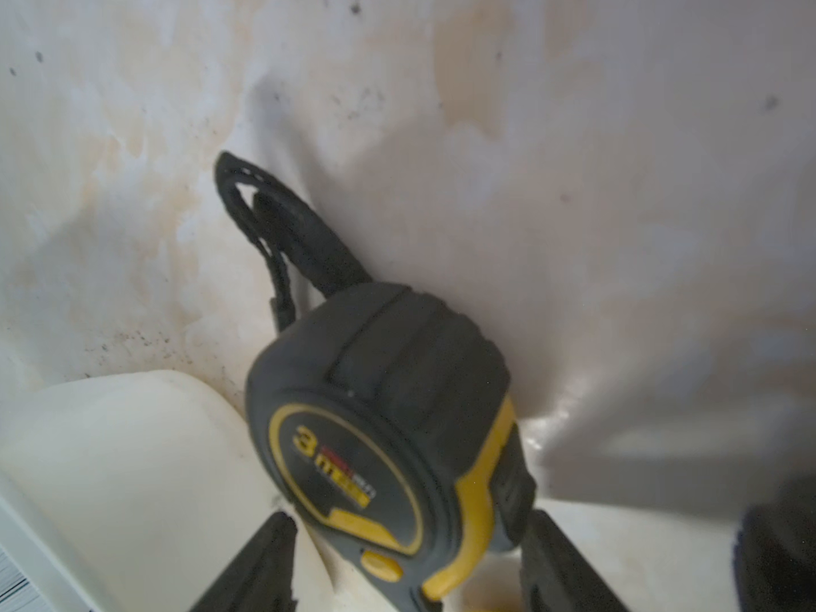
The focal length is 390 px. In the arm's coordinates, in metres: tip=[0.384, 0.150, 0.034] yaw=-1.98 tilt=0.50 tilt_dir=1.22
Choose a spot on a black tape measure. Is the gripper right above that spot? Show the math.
Black tape measure: at (332, 403)
Spot straight below the gripper: (412, 519)
Error right in the image ~ -0.011 m
Error up in the image ~ 0.040 m
Image right, in the arm's axes = (cos(yaw), sin(yaw)) = (cos(-1.98), sin(-1.98)) = (-0.398, -0.917)
Image up, in the arm's axes = (-sin(yaw), cos(yaw)) = (0.917, -0.398)
Move = error right * image right + error up * image up = -0.011 * (-0.398, -0.917) + 0.040 * (0.917, -0.398) = (0.041, -0.006) m
Goal = tip + move = (0.384, 0.150) + (0.041, -0.006) = (0.425, 0.144) m
Length of the move = sqrt(0.041**2 + (-0.006)**2) = 0.041 m
Lined up (within 0.02 m)? 0.041 >= 0.02, so no
